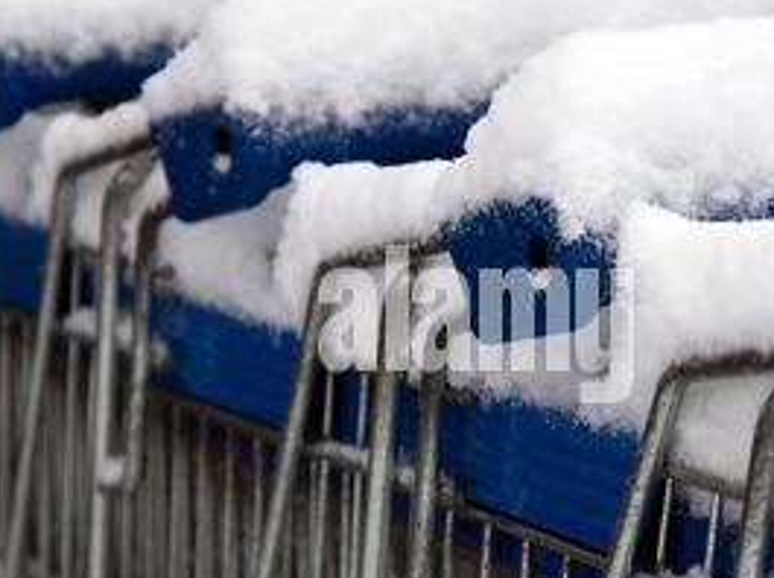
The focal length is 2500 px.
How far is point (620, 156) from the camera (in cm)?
99.4
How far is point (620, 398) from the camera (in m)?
1.023
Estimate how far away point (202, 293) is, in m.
1.278
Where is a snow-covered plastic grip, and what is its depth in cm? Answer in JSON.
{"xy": [276, 150], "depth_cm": 114.9}
